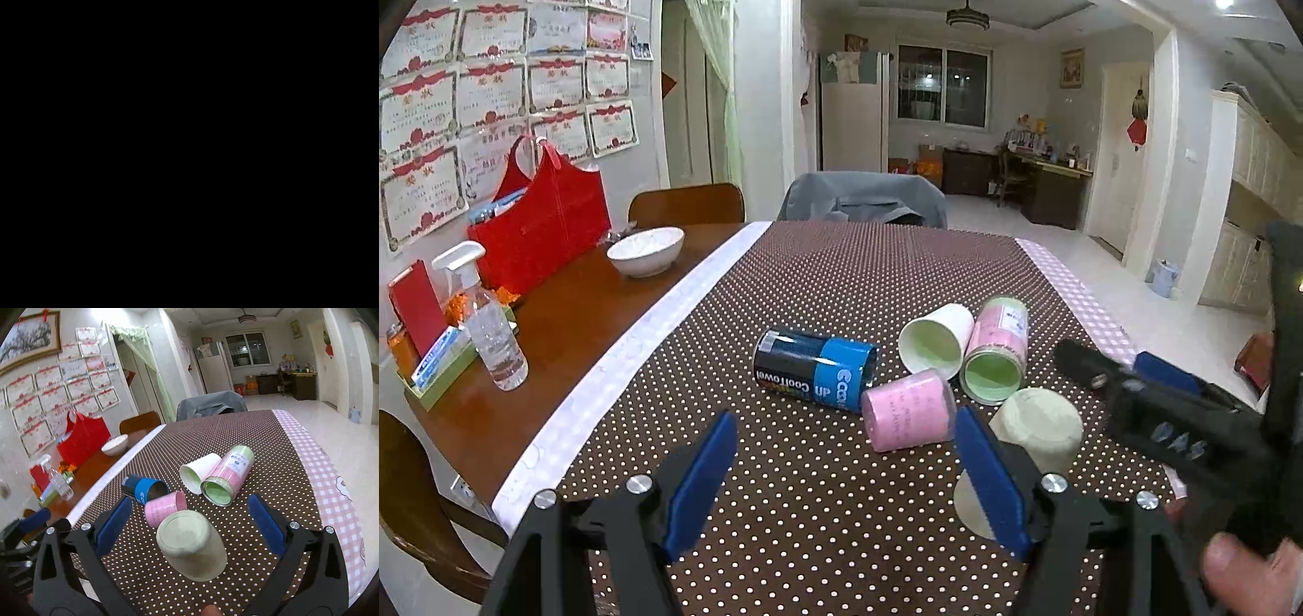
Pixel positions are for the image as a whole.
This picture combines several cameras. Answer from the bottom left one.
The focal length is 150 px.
(1) Find out if the pink-and-green cup seen at (224, 473) is farther than 40cm from the camera
1) Yes
2) No
Solution: 2) No
(2) So how far is the white cup seen at (199, 469) from the pink cup seen at (163, 508)?
1) 7cm
2) 10cm
Solution: 2) 10cm
(3) Find the depth of the pale green cup seen at (192, 547).
1) 23cm
2) 12cm
3) 45cm
Solution: 2) 12cm
(4) Taking the pink cup seen at (163, 508) as the reference, how far behind it is the spot at (136, 345) in depth?
1) 224cm
2) 129cm
Solution: 2) 129cm
(5) How far are the spot at (136, 345) and the blue-and-black cup seen at (144, 489) from each other?
1) 213cm
2) 98cm
3) 21cm
4) 45cm
Solution: 1) 213cm
(6) Is the white cup seen at (199, 469) at a shallower depth than the spot at (201, 385)?
1) No
2) Yes
Solution: 2) Yes
(7) Could you tell me how far apart the spot at (238, 471) and the spot at (198, 409) really are?
1) 82cm
2) 53cm
Solution: 1) 82cm
